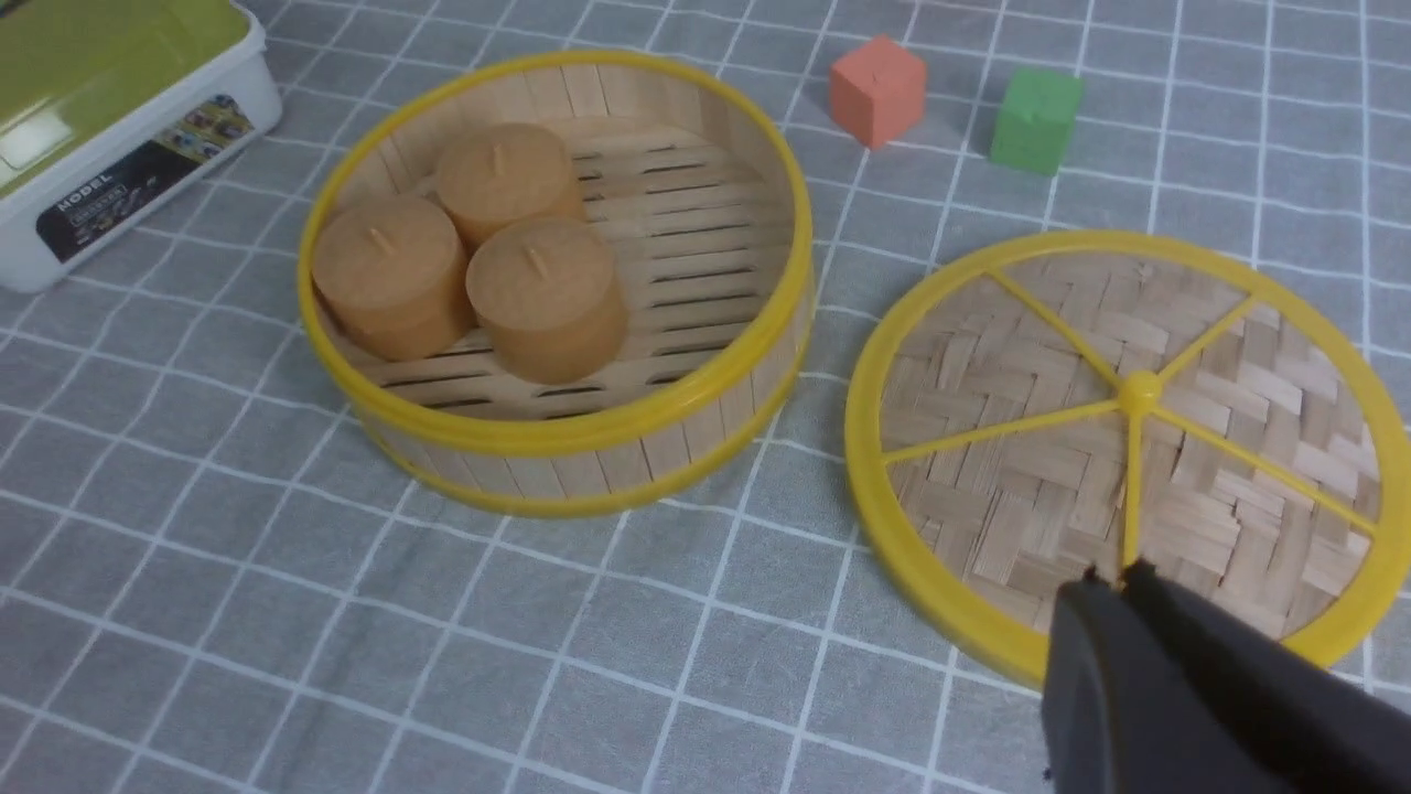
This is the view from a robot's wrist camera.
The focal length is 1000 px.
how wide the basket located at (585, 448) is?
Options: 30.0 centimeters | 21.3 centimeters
21.3 centimeters
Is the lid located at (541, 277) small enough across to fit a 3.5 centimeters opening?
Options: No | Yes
No
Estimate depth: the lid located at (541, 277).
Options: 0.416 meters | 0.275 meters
0.416 meters
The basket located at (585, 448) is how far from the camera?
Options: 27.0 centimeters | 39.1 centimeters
39.1 centimeters
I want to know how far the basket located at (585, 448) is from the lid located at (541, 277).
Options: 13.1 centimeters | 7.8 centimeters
7.8 centimeters
